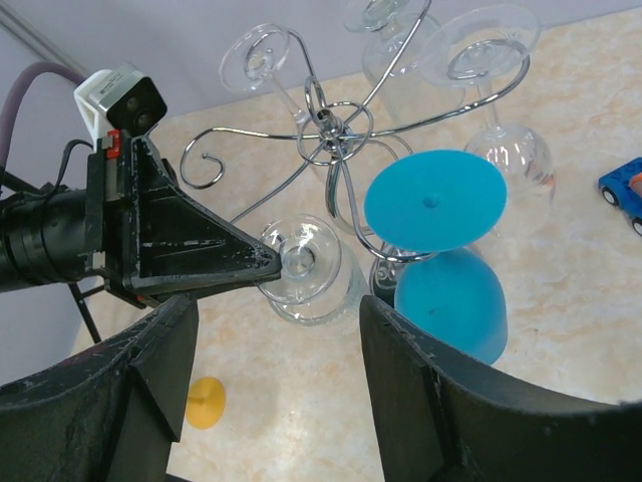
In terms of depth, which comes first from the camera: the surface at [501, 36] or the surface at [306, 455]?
The surface at [501, 36]
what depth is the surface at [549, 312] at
50.6 cm
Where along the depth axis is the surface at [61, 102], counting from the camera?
85.8 cm
